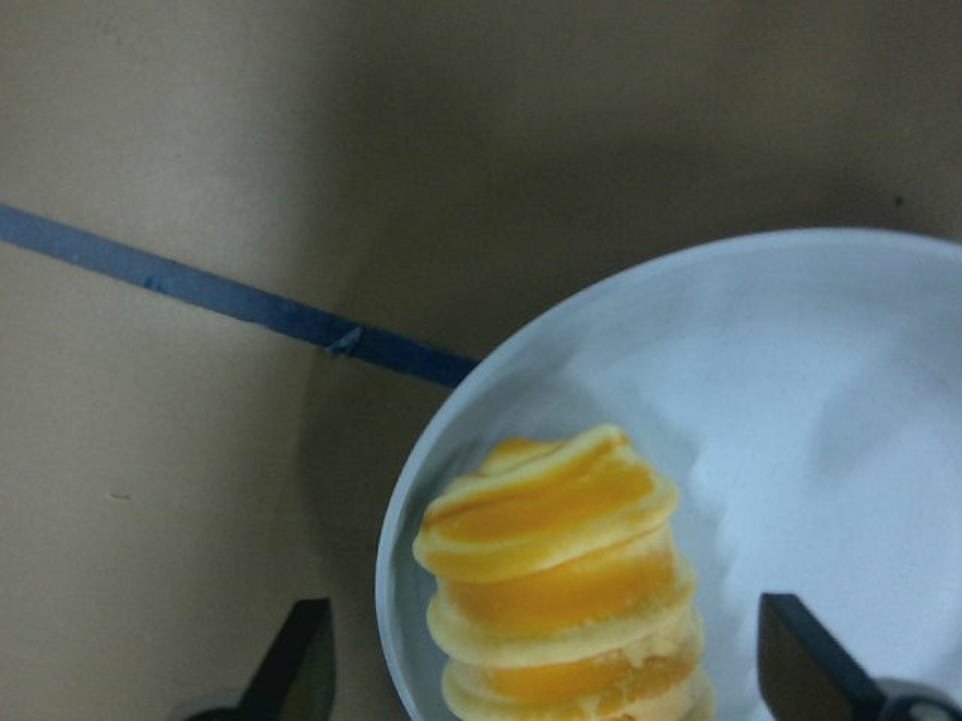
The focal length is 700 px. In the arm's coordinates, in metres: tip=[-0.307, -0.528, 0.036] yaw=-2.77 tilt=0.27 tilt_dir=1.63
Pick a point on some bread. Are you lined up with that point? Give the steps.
Bread: at (562, 586)
Going straight down, the gripper lands at: (538, 612)
Offset right in the picture: about 0.005 m
Offset up in the picture: about 0.009 m
Picture right, in the arm's axes = (cos(yaw), sin(yaw)) = (cos(-2.77), sin(-2.77)) = (-0.932, -0.363)
Picture up, in the arm's axes = (-sin(yaw), cos(yaw)) = (0.363, -0.932)
Move = offset right * picture right + offset up * picture up = 0.005 * (-0.932, -0.363) + 0.009 * (0.363, -0.932) = (-0.001, -0.010) m
Target = tip + move = (-0.307, -0.528) + (-0.001, -0.010) = (-0.308, -0.538) m
Distance to move = sqrt((-0.001)^2 + (-0.010)^2) = 0.010 m
Lined up (within 0.02 m)? 0.010 < 0.02, so yes
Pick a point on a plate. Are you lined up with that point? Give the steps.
Plate: at (810, 404)
Going straight down, the gripper lands at: (538, 612)
Offset right in the picture: about 0.068 m
Offset up in the picture: about 0.037 m
Picture right, in the arm's axes = (cos(yaw), sin(yaw)) = (cos(-2.77), sin(-2.77)) = (-0.932, -0.363)
Picture up, in the arm's axes = (-sin(yaw), cos(yaw)) = (0.363, -0.932)
Move = offset right * picture right + offset up * picture up = 0.068 * (-0.932, -0.363) + 0.037 * (0.363, -0.932) = (-0.050, -0.059) m
Target = tip + move = (-0.307, -0.528) + (-0.050, -0.059) = (-0.357, -0.587) m
Distance to move = sqrt((-0.050)^2 + (-0.059)^2) = 0.077 m
Lined up (within 0.02 m)? 0.077 >= 0.02, so no
